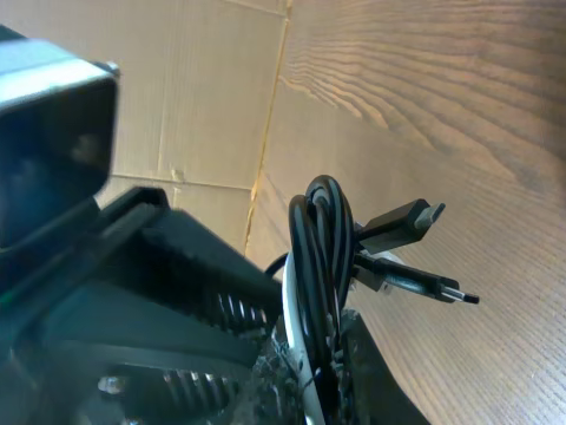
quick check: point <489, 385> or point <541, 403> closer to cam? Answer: point <541, 403>
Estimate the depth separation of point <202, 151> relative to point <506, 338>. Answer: roughly 64.8 centimetres
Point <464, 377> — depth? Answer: roughly 23.6 centimetres
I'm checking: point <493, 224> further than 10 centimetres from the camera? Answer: yes
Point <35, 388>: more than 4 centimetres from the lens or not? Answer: yes
